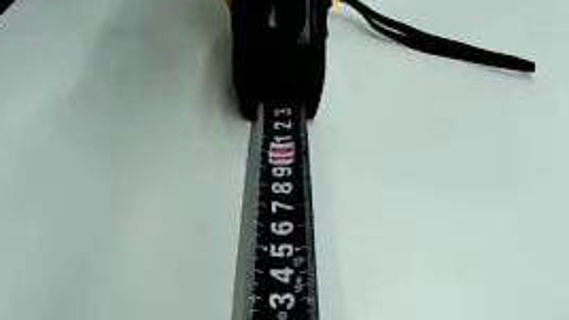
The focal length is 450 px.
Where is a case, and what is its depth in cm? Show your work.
Pixel: (281, 22)
Opposite edges: (232, 21), (325, 21)
Span in pixels = 325 − 232 = 93 px
Physical span ≈ 4.4 cm
Distance from the camera = focal length × physical span ÷ span in pixels = 450 × 4.4 ÷ 93 = 21.3 cm
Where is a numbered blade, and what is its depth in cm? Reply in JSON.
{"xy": [281, 246], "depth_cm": 15.5}
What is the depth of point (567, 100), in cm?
24.2
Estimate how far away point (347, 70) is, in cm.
25.5
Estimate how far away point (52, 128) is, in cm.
22.2
